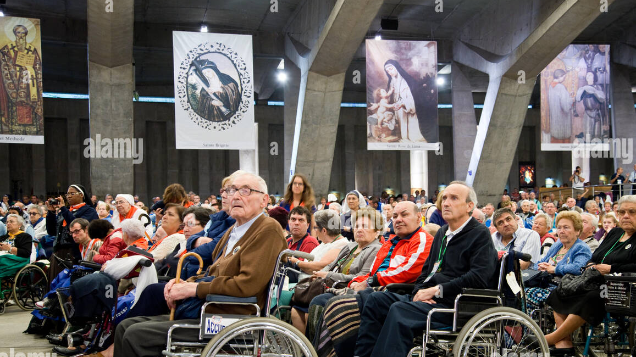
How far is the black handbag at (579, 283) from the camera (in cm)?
419.1
